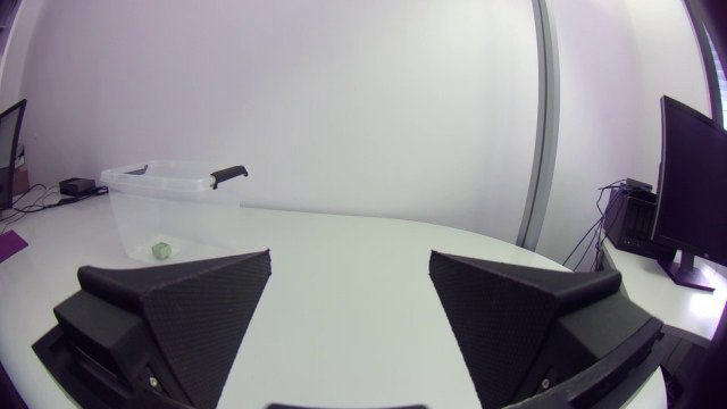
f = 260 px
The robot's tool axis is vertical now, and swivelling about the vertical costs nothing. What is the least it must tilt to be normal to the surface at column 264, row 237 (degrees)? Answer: 0 deg
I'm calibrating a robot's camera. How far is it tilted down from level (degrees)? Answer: 16 deg
